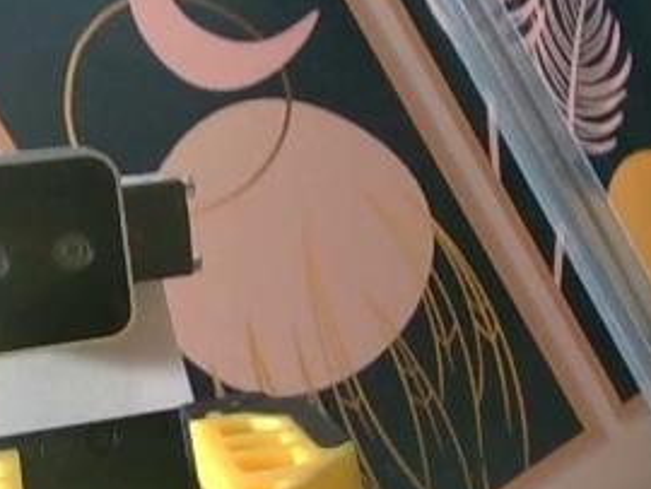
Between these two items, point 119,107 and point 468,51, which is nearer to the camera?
point 119,107

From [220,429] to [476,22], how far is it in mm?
717

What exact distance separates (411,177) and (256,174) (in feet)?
0.451

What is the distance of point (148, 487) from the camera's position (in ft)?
0.662

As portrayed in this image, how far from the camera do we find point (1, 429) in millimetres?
212

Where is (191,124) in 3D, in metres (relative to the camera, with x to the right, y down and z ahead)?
(-0.112, -0.100, 0.805)

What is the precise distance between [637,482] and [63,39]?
64.3 cm

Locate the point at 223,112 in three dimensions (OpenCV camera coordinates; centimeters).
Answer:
(-8.7, -11.0, 81.2)

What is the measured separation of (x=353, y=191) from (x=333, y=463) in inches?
27.06

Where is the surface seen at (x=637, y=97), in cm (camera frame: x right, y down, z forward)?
(23.8, -11.1, 75.2)

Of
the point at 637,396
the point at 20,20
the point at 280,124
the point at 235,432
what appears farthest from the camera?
the point at 637,396

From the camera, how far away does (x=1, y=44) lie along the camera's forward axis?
30.22 inches

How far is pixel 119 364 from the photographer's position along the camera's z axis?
8.47 inches

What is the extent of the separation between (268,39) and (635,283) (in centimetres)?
38.9

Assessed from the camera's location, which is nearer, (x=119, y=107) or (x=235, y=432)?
(x=235, y=432)

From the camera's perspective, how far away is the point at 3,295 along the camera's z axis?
0.670 feet

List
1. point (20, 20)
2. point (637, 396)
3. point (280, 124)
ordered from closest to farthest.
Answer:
point (20, 20), point (280, 124), point (637, 396)

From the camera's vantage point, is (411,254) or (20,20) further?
(411,254)

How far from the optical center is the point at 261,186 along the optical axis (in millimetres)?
817

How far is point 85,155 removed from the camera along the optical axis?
20.8 centimetres

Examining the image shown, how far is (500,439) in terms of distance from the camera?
33.64 inches

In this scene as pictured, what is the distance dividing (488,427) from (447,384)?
0.056 meters

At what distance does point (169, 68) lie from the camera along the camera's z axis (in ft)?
2.633
